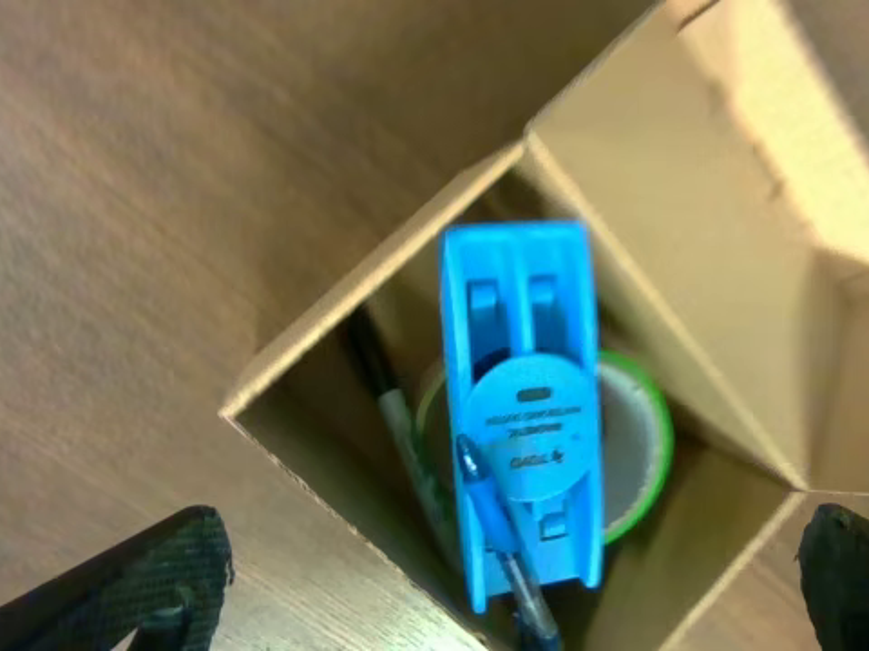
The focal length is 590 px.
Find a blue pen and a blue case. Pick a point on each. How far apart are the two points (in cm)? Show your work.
Blue pen: at (498, 530), depth ~ 20.6 cm
Blue case: at (518, 310), depth ~ 20.6 cm
Difference in the image plane ~ 7.8 cm
Depth difference = 20.6 - 20.6 = 0.0 cm
Distance = sqrt(difference in the image plane**2 + depth difference**2) = sqrt(7.8**2 + 0.0**2) = 7.8 cm
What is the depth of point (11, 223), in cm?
24.0
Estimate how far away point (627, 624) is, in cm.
25.7
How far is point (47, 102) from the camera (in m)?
0.239
